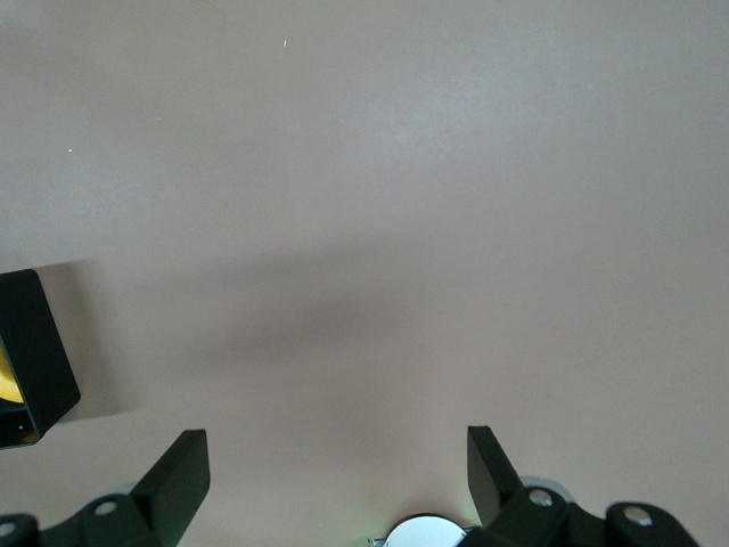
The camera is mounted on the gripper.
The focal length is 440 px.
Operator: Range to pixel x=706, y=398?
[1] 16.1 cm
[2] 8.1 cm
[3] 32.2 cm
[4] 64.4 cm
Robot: [4] 64.4 cm
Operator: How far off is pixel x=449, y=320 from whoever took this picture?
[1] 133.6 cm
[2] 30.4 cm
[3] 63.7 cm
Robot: [3] 63.7 cm
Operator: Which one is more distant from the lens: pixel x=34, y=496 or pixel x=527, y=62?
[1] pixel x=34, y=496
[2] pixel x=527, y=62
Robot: [1] pixel x=34, y=496
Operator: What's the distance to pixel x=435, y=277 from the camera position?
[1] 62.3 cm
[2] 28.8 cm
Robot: [1] 62.3 cm
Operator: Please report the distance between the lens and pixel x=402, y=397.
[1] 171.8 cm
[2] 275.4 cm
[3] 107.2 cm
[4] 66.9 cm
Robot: [4] 66.9 cm
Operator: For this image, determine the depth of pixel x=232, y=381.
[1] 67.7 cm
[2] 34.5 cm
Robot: [1] 67.7 cm
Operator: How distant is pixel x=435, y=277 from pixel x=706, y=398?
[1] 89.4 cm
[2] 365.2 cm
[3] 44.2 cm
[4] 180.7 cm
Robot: [3] 44.2 cm
